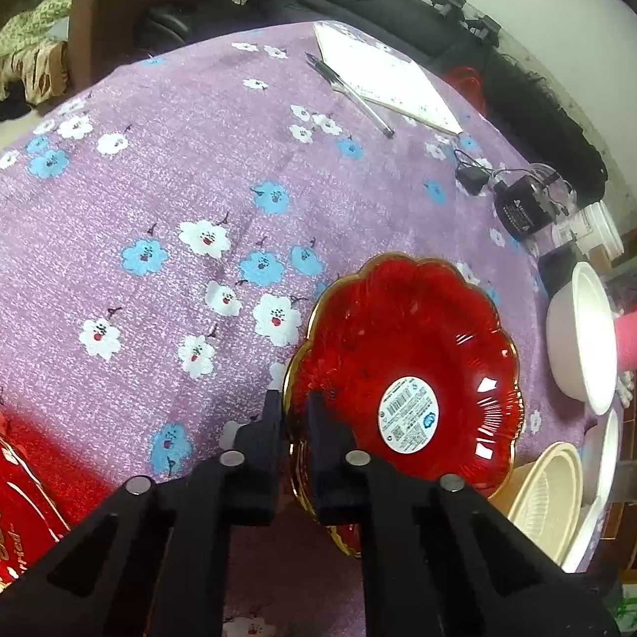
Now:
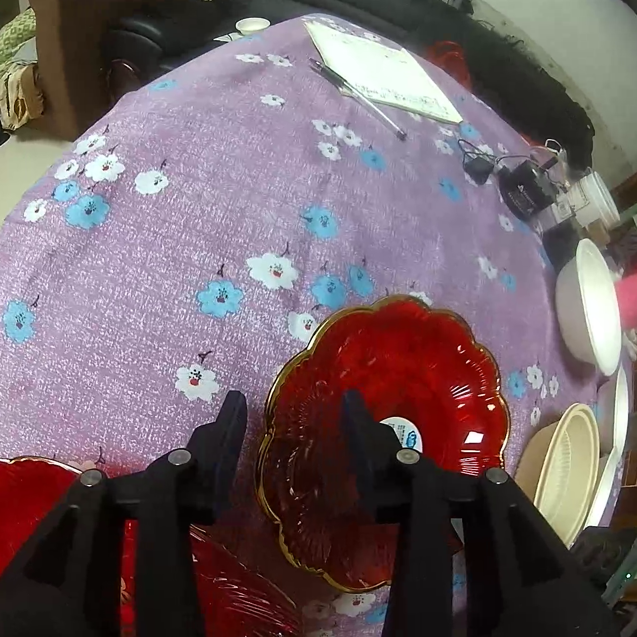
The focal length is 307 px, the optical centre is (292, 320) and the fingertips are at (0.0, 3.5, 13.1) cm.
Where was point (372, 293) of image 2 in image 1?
[321, 274]
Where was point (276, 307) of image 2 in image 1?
[196, 273]
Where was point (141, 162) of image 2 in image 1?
[108, 125]
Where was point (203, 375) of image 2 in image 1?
[108, 332]
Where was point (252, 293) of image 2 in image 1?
[176, 255]
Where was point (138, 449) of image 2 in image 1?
[33, 396]
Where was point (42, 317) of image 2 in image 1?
out of view
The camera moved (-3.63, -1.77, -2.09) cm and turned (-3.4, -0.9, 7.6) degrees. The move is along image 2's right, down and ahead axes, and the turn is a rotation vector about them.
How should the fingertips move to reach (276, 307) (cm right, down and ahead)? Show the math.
In image 1: (196, 273)
Lens distortion: small
Without the rotation = (196, 273) rotated by (3.4, 0.9, -7.6) degrees = (194, 267)
Parallax in x = 194 - 276 = -82 px
Pixels from centre = 194 - 292 = -98 px
Depth = (focal length * move right - pixels from centre * move ahead) / parallax = (307 * (-3.63) - (-98) * (-2.09)) / (-82) = (-1114.41 - 204.82) / (-82) = -1319.23 / (-82) = 16.1 cm
Right of the camera = (x - centre x) * depth / focal length = (276 - 292) * 16.1 / 307 = -0.8 cm
Down from the camera = (y - centre y) * depth / focal length = (307 - 320) * 16.1 / 307 = -0.7 cm
Offset = (right, down, depth) - fingertips = (-0.8, -0.7, 16.1) - (0.0, 3.5, 13.1) = (-0.8, -4.2, 3.0) cm
Would closing now pinch that exact spot? no
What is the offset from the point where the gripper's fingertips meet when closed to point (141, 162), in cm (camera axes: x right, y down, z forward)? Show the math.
In image 1: (108, 125)
Lens distortion: too large to triangulate
Depth ≈ 15.5 cm
Right of the camera ≈ -9.4 cm
Down from the camera ≈ -9.7 cm
Offset = (right, down, depth) - fingertips = (-9.4, -9.7, 15.5) - (0.0, 3.5, 13.1) = (-9.4, -13.2, 2.4) cm
Would closing now pinch that exact spot? no
